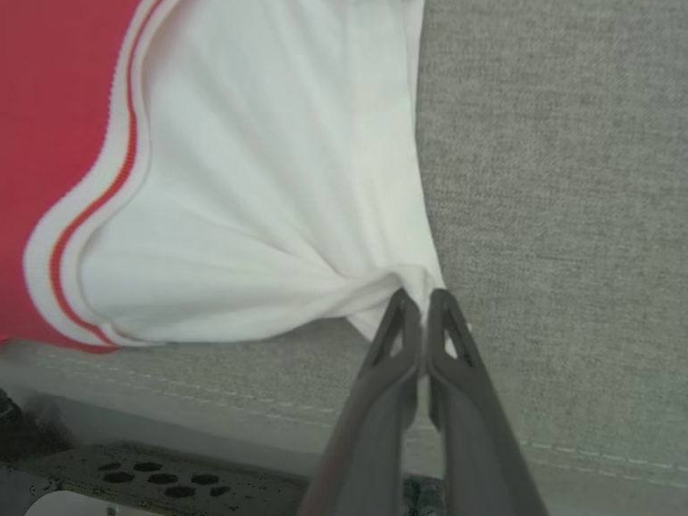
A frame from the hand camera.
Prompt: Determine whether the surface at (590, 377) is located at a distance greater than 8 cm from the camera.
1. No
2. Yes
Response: 2. Yes

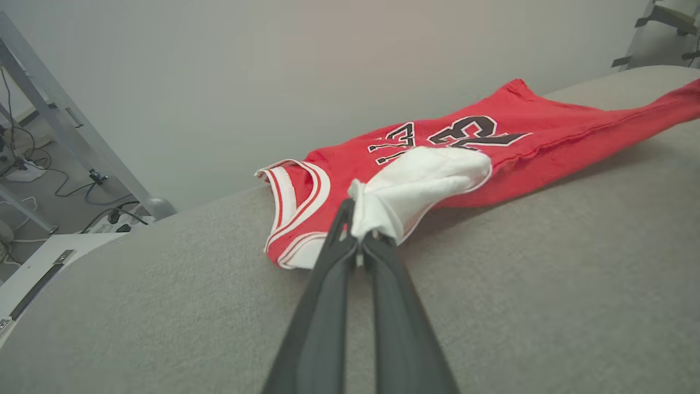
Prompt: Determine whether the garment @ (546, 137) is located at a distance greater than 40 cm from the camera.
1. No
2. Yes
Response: 1. No

